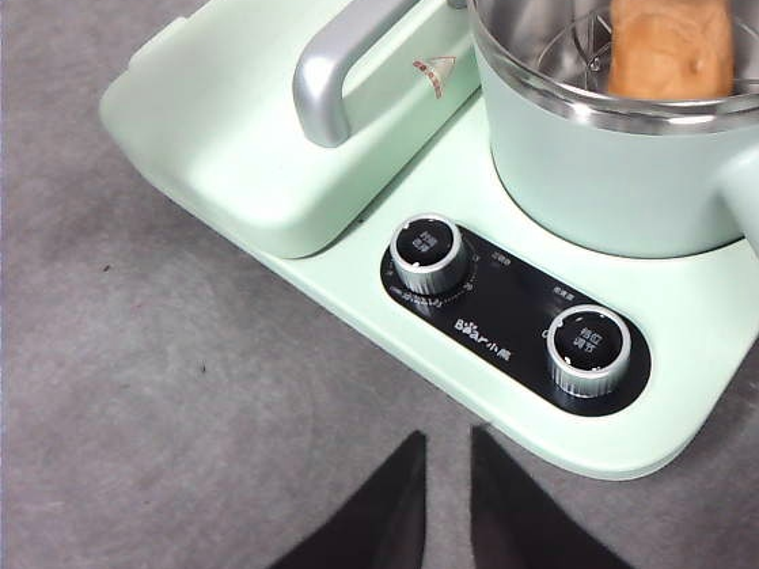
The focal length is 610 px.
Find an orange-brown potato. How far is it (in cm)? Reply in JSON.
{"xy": [668, 42], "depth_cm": 23.9}
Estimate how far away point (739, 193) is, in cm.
22.3
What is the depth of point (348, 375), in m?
0.34
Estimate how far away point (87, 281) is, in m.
0.40
